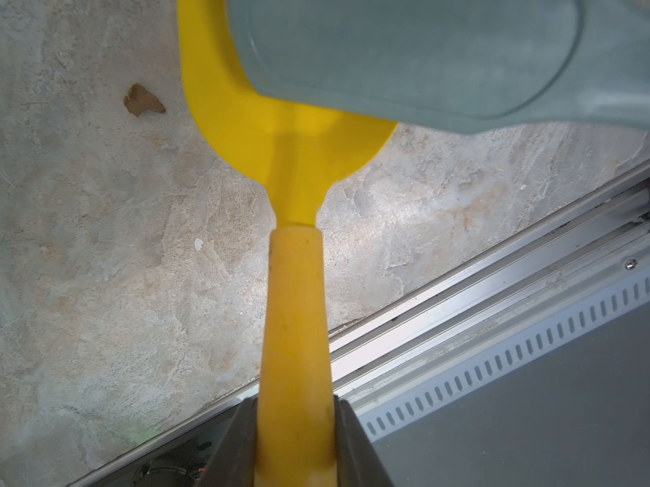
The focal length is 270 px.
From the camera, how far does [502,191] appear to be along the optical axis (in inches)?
9.56

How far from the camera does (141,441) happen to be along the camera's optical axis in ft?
0.785

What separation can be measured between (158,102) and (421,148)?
0.619 feet

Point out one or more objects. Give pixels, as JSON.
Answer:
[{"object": "yellow hand trowel", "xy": [292, 138]}]

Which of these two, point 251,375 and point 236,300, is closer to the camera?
point 236,300

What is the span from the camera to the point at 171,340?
0.219 meters

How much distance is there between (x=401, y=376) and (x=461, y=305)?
8.6 centimetres

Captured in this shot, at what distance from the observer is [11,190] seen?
0.169 metres

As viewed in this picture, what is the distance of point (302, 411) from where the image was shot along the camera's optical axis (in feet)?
0.219

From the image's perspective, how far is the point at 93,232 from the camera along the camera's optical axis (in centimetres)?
18.7

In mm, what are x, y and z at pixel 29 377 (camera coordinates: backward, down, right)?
(-203, 107, -252)

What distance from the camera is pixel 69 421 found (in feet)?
0.723

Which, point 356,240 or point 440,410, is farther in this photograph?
point 440,410

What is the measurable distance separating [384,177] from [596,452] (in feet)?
1.391

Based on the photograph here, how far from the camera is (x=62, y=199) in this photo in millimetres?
177

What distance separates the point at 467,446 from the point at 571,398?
0.124 metres

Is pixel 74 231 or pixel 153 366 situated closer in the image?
pixel 74 231

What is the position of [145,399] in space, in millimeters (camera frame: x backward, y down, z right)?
(-228, 133, -165)
